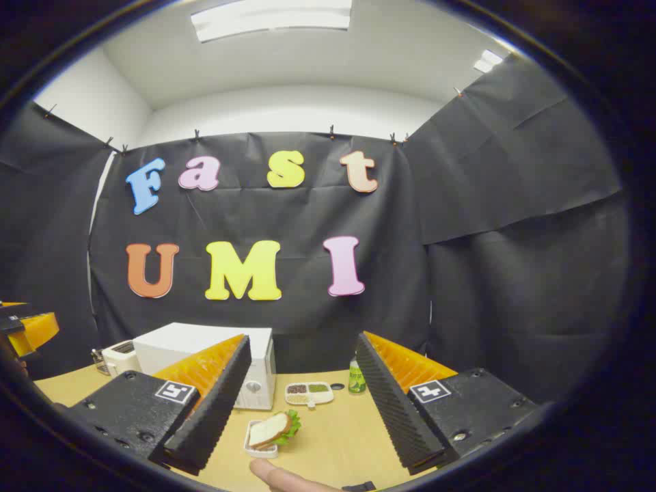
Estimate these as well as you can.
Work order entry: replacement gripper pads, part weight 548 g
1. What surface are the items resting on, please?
A light wooden table
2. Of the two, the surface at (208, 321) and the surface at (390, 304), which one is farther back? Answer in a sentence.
It would be the surface at (390, 304).
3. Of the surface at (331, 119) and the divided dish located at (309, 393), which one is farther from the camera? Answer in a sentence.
The surface at (331, 119) is more distant.
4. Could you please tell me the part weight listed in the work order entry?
548 g
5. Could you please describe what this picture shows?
A fisheye view between two black and orange gripper jaws shows a table with a sandwich, a sectioned dish, a green can and a white appliance, in front of black curtains with colourful letters on them.
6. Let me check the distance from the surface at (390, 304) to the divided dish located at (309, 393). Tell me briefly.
Roughly 0.577 m in a straight line.
